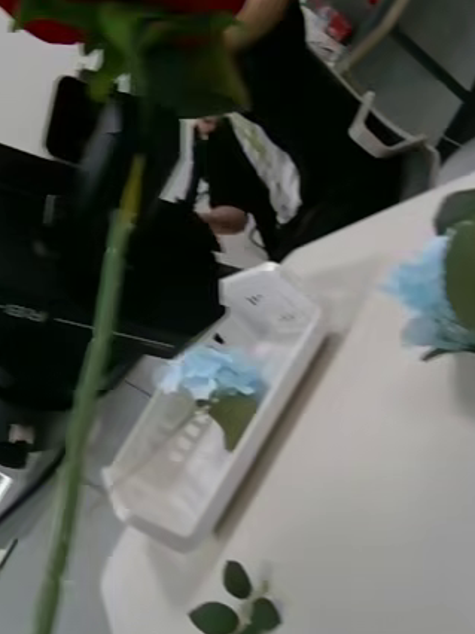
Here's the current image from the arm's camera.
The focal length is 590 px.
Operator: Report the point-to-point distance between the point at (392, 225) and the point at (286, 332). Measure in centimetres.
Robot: 21.5
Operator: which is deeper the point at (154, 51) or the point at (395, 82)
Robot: point at (395, 82)
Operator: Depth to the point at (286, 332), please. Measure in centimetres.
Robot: 88.9
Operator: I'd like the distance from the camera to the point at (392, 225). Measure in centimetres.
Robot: 80.8
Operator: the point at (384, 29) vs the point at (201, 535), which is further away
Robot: point at (384, 29)
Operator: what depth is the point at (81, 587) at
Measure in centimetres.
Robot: 251.4
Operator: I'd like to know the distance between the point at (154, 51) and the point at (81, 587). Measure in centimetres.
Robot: 275.5
